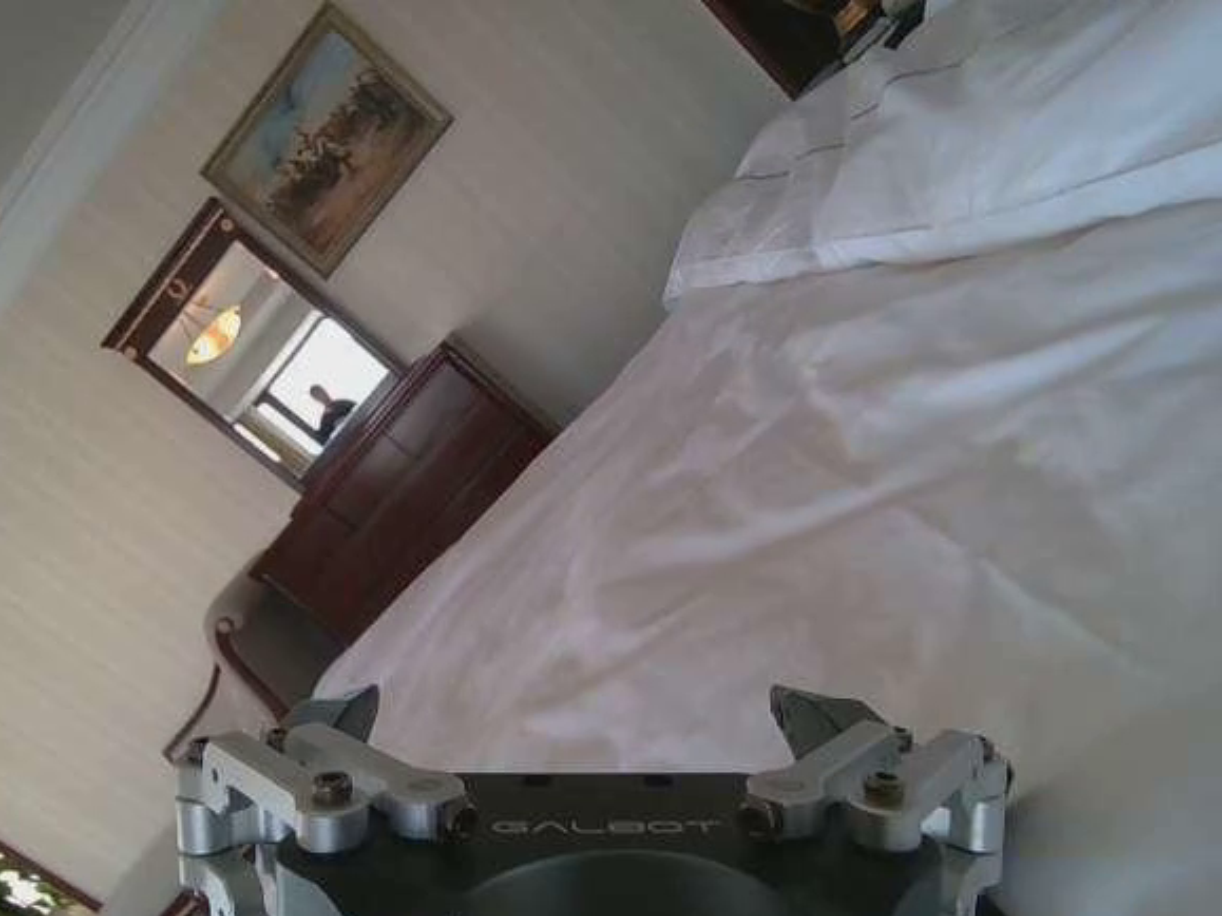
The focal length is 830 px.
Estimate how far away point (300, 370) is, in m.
3.390
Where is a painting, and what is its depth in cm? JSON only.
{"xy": [338, 127], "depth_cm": 316.2}
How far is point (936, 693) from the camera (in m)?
0.397
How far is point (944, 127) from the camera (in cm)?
65.4
